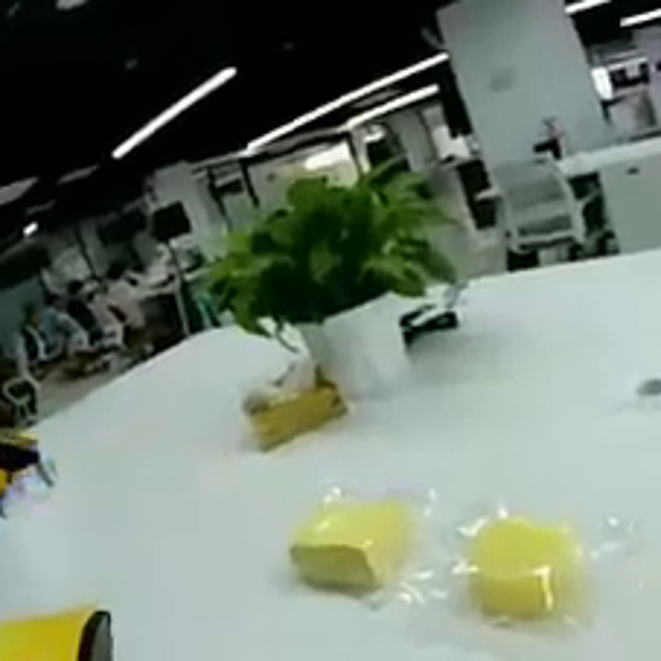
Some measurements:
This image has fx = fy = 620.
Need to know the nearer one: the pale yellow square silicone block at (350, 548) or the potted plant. The pale yellow square silicone block.
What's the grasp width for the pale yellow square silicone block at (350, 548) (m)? 0.096 meters.
